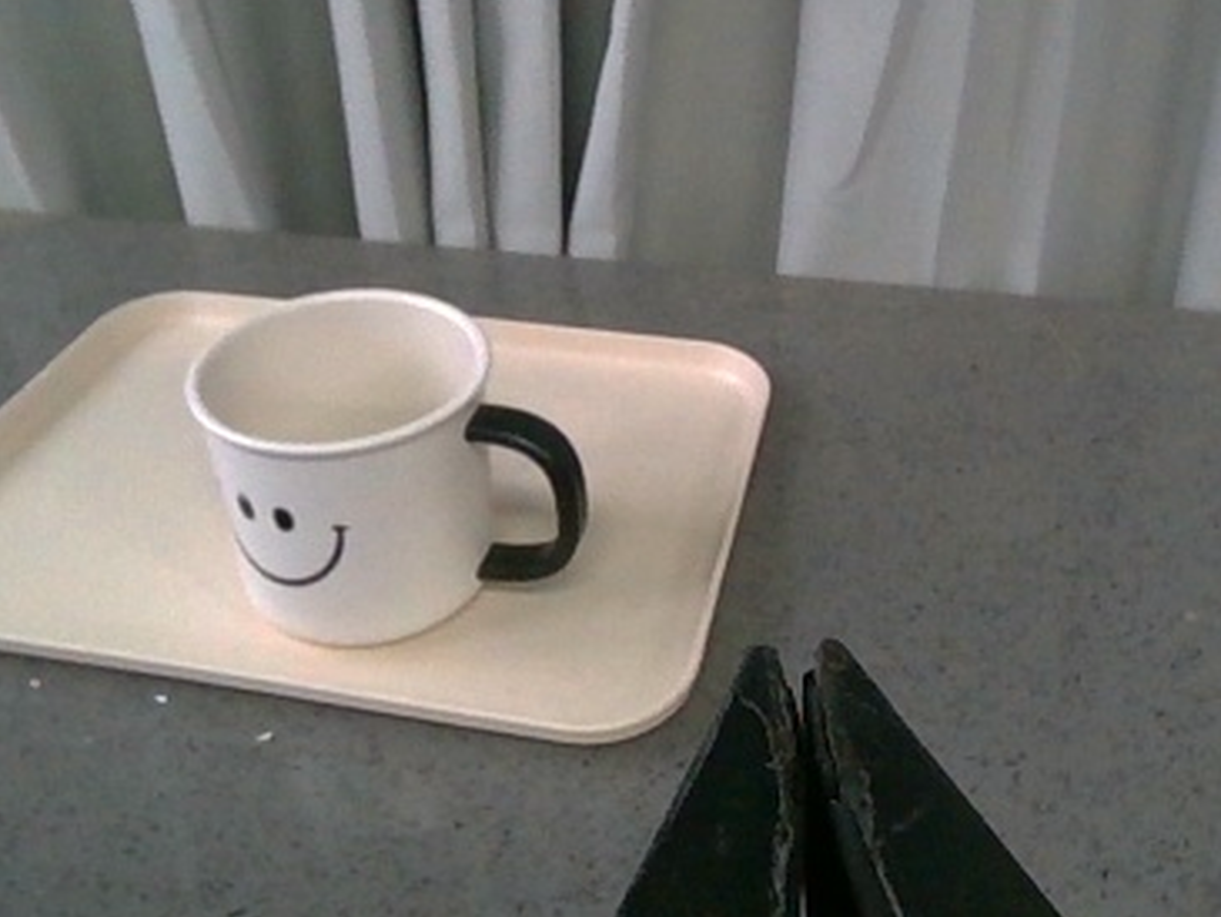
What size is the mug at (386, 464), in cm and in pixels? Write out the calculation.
Physical size ≈ 12.0 cm
Endpoints: (315, 297), (451, 614)
Apparent size = √((451 − 315)² + (614 − 297)²) = 345 px
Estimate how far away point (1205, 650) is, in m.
0.446
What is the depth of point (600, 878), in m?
0.370
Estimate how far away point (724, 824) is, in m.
0.077
